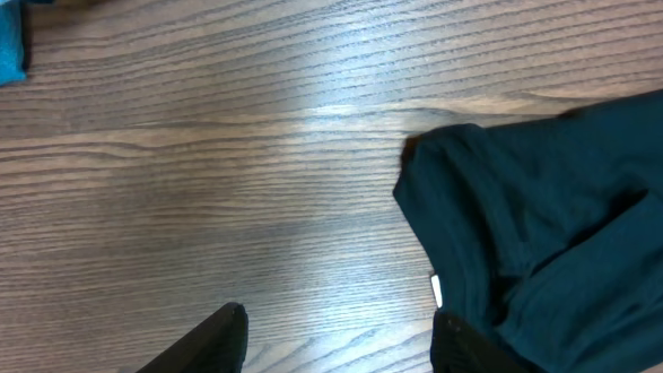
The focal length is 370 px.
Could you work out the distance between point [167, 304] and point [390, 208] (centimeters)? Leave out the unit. 17
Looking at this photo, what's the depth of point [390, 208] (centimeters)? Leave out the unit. 25
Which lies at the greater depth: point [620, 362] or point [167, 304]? point [620, 362]
